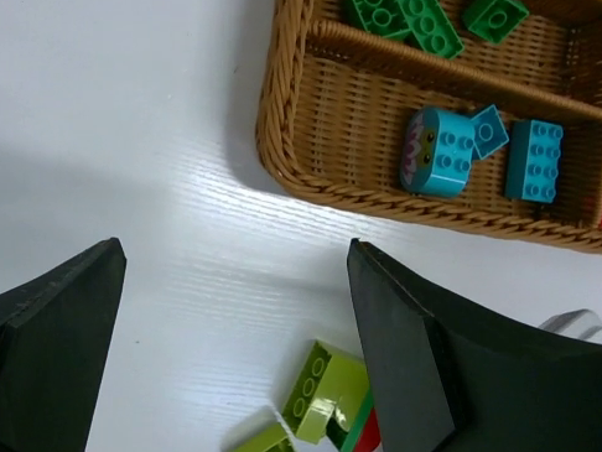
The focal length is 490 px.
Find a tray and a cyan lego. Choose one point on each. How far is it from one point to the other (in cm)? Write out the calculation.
Tray: pixel (343, 89), depth ~ 35.3 cm
Cyan lego: pixel (440, 136), depth ~ 33.4 cm
Offset across the image ~ 7.3 cm
Depth offset = 35.3 - 33.4 = 1.9 cm
Straight-line distance = sqrt(offset across the image**2 + depth offset**2) = sqrt(7.3**2 + 1.9**2) = 7.5 cm
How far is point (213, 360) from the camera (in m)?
0.35
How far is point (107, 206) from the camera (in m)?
0.32
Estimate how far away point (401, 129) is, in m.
0.37
